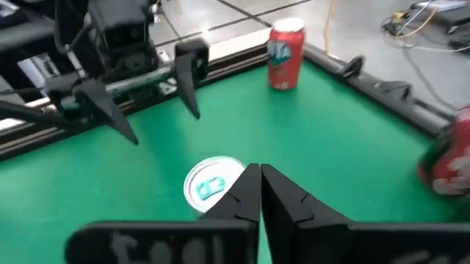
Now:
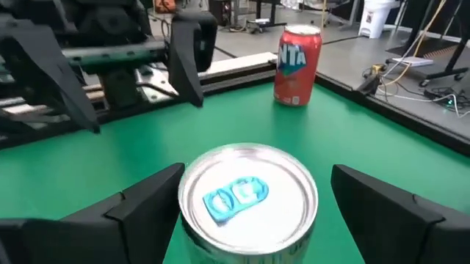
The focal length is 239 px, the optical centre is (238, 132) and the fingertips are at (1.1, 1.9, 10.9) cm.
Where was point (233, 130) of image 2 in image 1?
[232, 117]
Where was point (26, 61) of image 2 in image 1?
[90, 103]
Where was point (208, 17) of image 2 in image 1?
[201, 45]
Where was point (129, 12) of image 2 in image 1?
[146, 53]
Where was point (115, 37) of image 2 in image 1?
[137, 72]
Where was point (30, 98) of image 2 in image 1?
[92, 120]
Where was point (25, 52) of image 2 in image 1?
[89, 98]
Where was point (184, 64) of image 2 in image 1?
[185, 87]
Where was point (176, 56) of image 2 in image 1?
[179, 81]
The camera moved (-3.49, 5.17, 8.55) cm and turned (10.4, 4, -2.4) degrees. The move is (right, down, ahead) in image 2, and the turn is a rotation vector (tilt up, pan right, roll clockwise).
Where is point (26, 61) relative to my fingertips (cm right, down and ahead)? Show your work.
In image 1: (90, 103)
Lens distortion: small
With the camera's turn undone = (90, 103) rotated by (-10.4, -4, 2.4) degrees = (68, 139)
Disparity in y = 139 - 61 = 78 px
Pixels from centre = 139 - 132 = 7 px
Depth = (focal length * move down - pixels from centre * move ahead) / disparity = (239 * 5.17 - 7 * 8.55) / 78 = (1235.63 - 59.85) / 78 = 1175.78 / 78 = 15.1 cm
Right of the camera: about -13.6 cm
Down from the camera: about -4.5 cm
Offset = (right, down, depth) - fingertips = (-13.6, -4.5, 15.1) - (1.1, 1.9, 10.9) = (-14.7, -6.4, 4.2) cm
Between the fingers? no
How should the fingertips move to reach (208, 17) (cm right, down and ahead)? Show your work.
In image 1: (201, 45)
Lens distortion: small
With the camera's turn undone = (201, 45) rotated by (-10.4, -4, 2.4) degrees = (189, 89)
Disparity in y = 89 - 17 = 72 px
Pixels from centre = 89 - 132 = -43 px
Depth = (focal length * move down - pixels from centre * move ahead) / disparity = (239 * 5.17 - (-43) * 8.55) / 72 = (1235.63 - (-367.65)) / 72 = 1603.28 / 72 = 22.3 cm
Right of the camera = (x - centre x) * depth / focal length = (208 - 238) * 22.3 / 239 = -2.8 cm
Down from the camera = (y - centre y) * depth / focal length = (17 - 132) * 22.3 / 239 = -10.7 cm
Offset = (right, down, depth) - fingertips = (-2.8, -10.7, 22.3) - (1.1, 1.9, 10.9) = (-3.9, -12.6, 11.4) cm
Between the fingers? no
